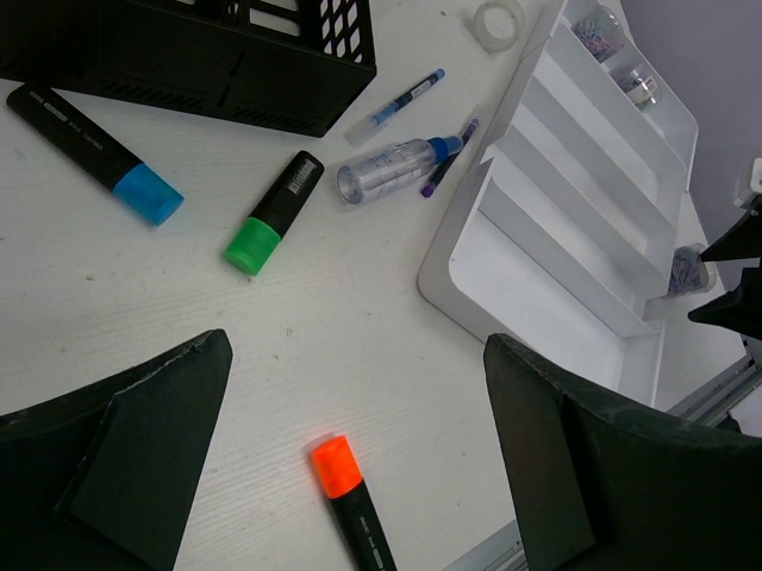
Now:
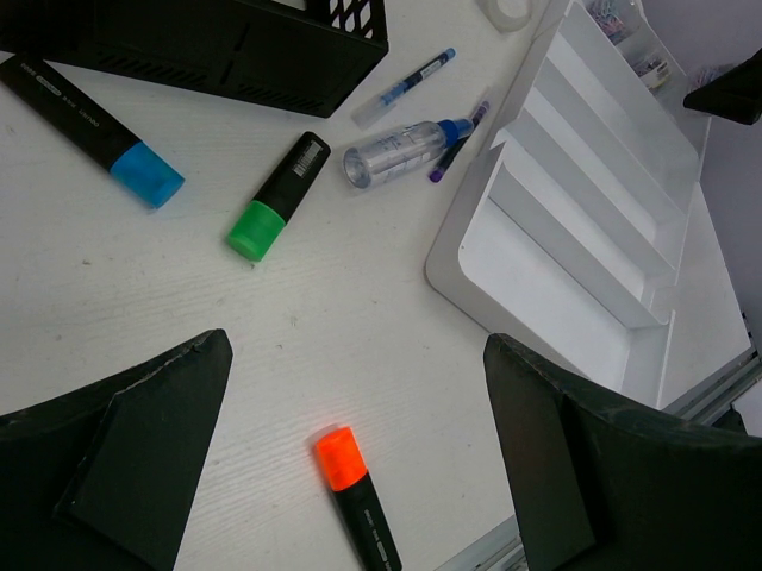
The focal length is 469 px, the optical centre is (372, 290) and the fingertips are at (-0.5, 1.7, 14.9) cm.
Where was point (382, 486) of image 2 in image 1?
[378, 494]
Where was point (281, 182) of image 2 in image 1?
[276, 199]
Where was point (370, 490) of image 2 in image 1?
[366, 498]
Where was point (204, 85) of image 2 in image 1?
[202, 108]
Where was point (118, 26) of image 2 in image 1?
[121, 56]
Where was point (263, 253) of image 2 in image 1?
[260, 268]
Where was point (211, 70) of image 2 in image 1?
[208, 94]
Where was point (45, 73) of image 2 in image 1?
[52, 100]
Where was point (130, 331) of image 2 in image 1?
[131, 343]
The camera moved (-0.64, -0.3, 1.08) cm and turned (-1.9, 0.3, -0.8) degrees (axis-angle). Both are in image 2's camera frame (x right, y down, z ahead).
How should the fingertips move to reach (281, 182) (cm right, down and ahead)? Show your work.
Match in image 1: (276, 199)
Lens distortion: small
Without the rotation = (276, 199) rotated by (1.9, -0.3, 0.8) degrees = (274, 181)
Parallax in x = 274 - 281 = -7 px, too small to triangulate
Estimated depth ≈ 31.3 cm
Right of the camera = (x - centre x) × depth / focal length = (281 - 372) × 31.3 / 469 = -6.1 cm
Down from the camera = (y - centre y) × depth / focal length = (182 - 290) × 31.3 / 469 = -7.2 cm
From the fingertips = (right, down, depth) - fingertips = (-6.1, -7.2, 31.3) - (-0.5, 1.7, 14.9) = (-5.6, -8.9, 16.4) cm
Would closing now pinch that exact spot? no
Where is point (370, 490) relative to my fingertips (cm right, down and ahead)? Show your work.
Match in image 1: (366, 498)
Lens distortion: small, but the shift is too small to rely on once the turn is undone
Estimated depth ≈ 30.9 cm
Right of the camera = (x - centre x) × depth / focal length = (370 - 372) × 30.9 / 469 = -0.1 cm
Down from the camera = (y - centre y) × depth / focal length = (490 - 290) × 30.9 / 469 = 13.2 cm
From the fingertips = (right, down, depth) - fingertips = (-0.1, 13.2, 30.9) - (-0.5, 1.7, 14.9) = (0.4, 11.5, 16.0) cm
Would closing now pinch that exact spot? no
